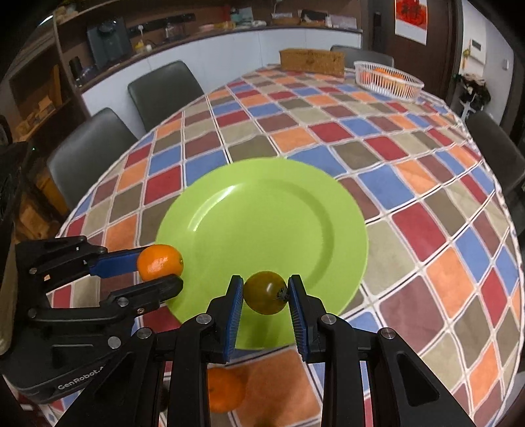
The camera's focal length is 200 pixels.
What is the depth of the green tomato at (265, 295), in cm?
12.4
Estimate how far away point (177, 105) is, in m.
0.812
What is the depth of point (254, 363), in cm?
14.1
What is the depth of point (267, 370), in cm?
13.7
